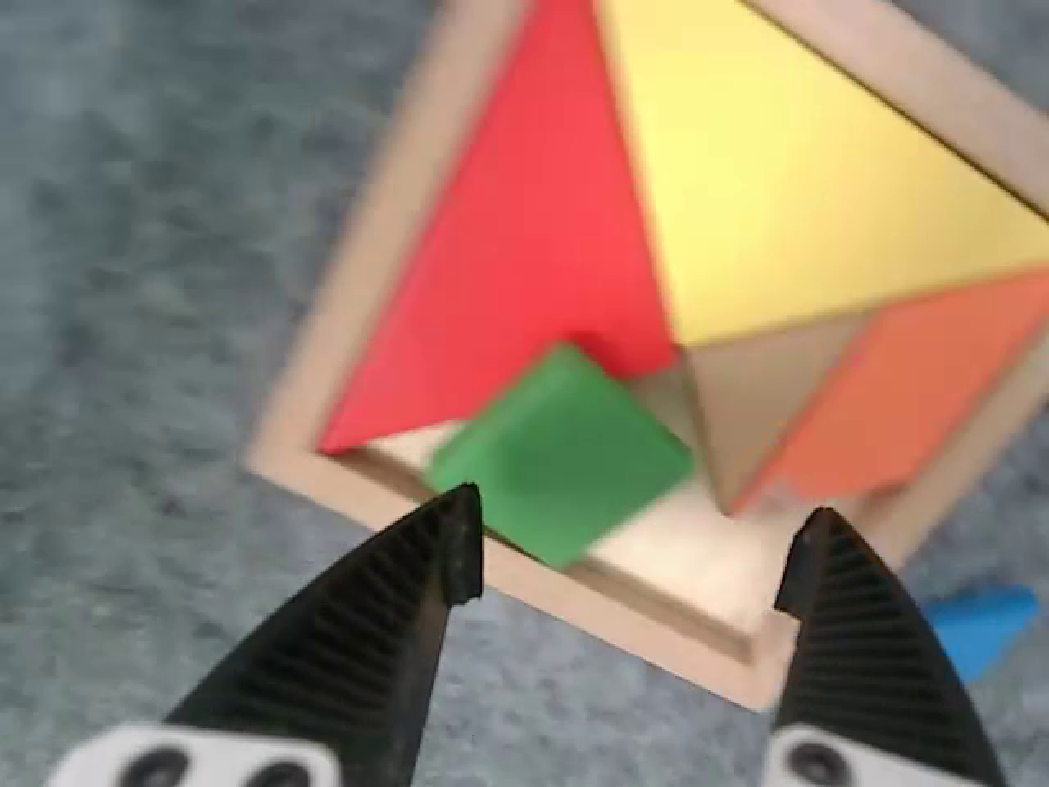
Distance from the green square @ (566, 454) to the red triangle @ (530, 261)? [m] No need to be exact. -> Around 0.04 m.
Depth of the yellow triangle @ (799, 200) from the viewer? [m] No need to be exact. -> Around 0.13 m.
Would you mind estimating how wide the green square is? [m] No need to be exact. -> Around 0.04 m.
